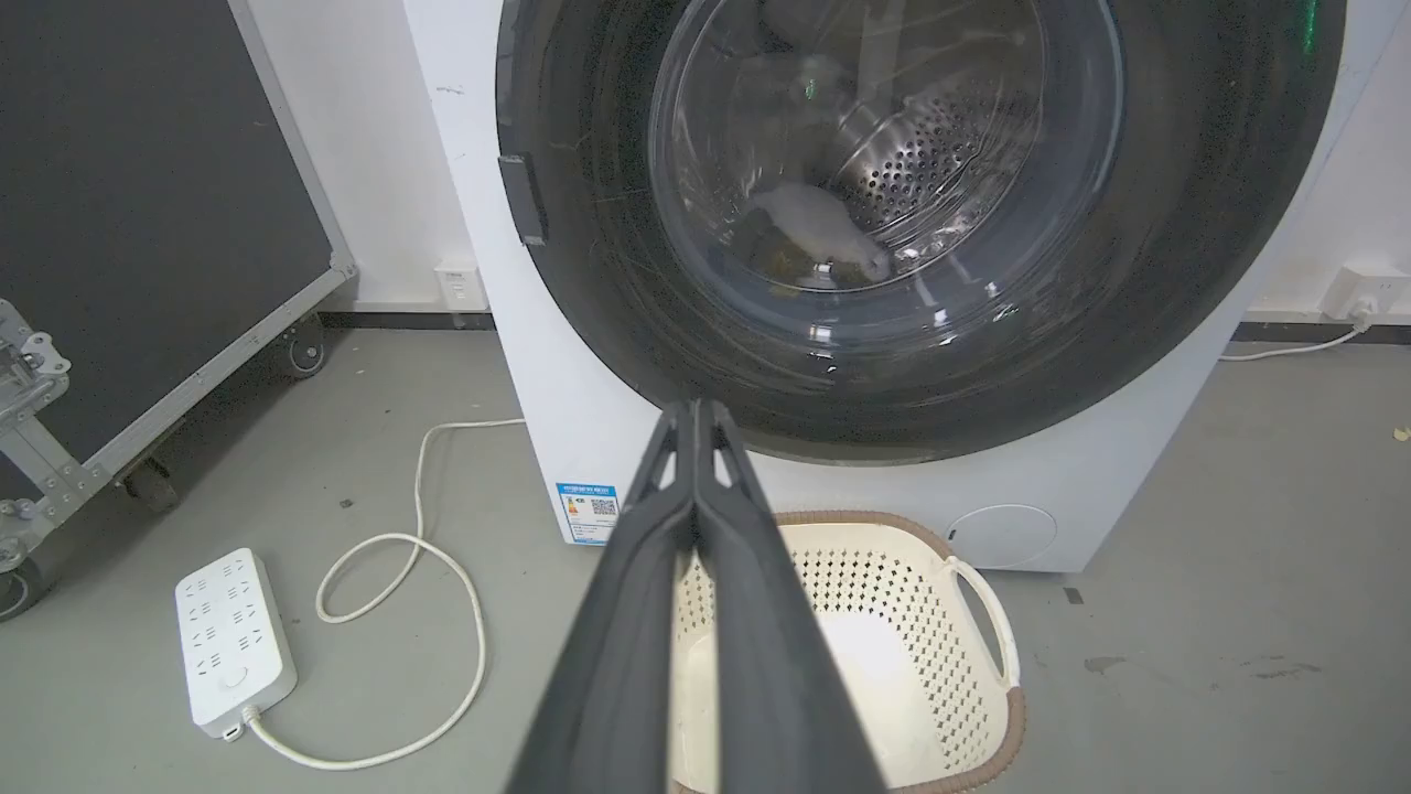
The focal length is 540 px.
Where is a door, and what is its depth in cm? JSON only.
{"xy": [574, 287], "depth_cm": 41.0}
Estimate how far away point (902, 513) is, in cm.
56.6
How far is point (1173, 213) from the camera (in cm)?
32.1
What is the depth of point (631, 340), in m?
0.433
